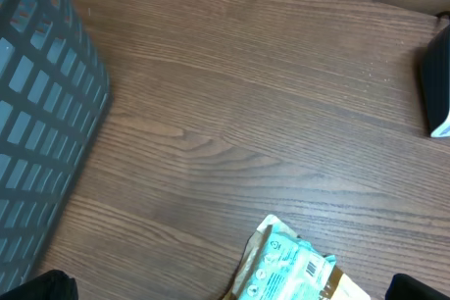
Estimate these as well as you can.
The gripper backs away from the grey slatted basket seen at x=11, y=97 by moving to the right.
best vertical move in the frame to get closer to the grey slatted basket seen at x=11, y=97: up
